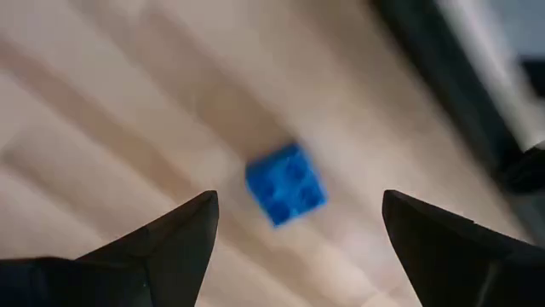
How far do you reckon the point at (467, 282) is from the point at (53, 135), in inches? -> I'd say 6.9 inches.
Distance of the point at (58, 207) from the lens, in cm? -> It's about 14.7 centimeters away.
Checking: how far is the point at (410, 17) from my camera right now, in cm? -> I'd estimate 12.1 centimeters.
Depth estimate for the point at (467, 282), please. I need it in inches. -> 2.6 inches from the camera.
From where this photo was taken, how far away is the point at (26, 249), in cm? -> It's 15.3 centimeters away.
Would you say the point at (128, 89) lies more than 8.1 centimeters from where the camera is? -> Yep.
